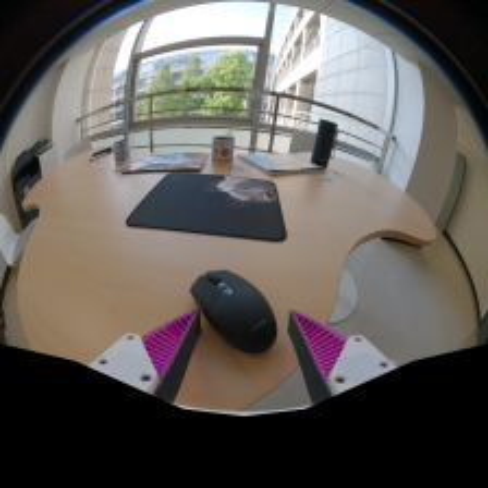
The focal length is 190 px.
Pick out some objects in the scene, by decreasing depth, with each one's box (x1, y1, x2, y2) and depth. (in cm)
white chair: [290, 131, 316, 152], 131.2 cm
white chair: [329, 268, 357, 325], 119.7 cm
black cylindrical speaker: [312, 120, 338, 168], 64.1 cm
magazine: [240, 152, 325, 174], 61.5 cm
magazine: [122, 152, 209, 174], 55.5 cm
black mouse pad: [126, 174, 285, 242], 37.7 cm
black computer mouse: [190, 270, 277, 353], 17.6 cm

